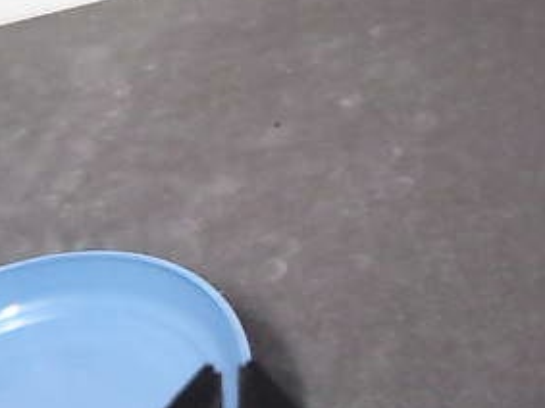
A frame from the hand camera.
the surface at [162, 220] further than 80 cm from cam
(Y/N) N
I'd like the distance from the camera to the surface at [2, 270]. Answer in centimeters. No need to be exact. Close to 36 cm.
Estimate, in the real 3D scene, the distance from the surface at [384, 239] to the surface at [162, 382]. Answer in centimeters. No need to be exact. ~11 cm
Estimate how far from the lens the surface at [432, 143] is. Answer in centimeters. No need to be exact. It's about 41 cm away.
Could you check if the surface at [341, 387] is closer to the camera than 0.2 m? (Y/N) N
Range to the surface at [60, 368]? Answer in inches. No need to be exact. Around 13 in.
